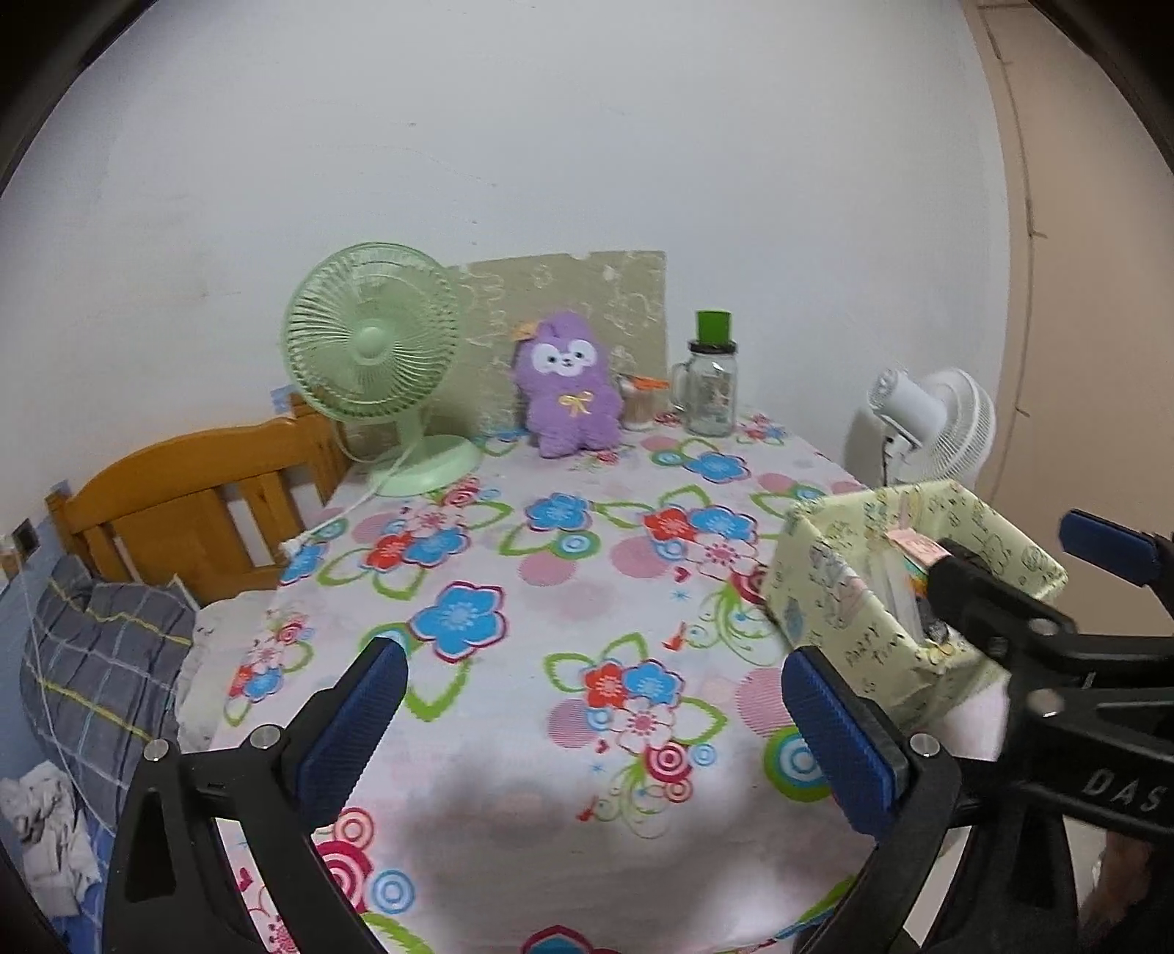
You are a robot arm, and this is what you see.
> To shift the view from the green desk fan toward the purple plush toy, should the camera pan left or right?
right
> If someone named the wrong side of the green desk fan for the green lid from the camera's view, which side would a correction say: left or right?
right
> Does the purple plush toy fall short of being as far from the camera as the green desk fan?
no
